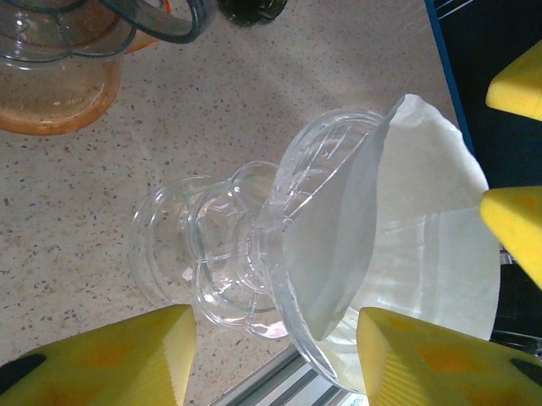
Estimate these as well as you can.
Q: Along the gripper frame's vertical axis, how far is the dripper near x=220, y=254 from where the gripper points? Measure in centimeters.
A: 9.1 centimetres down
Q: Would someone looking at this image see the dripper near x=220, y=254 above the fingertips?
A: yes
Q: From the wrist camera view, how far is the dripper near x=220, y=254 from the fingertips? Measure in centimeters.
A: 18.8 centimetres
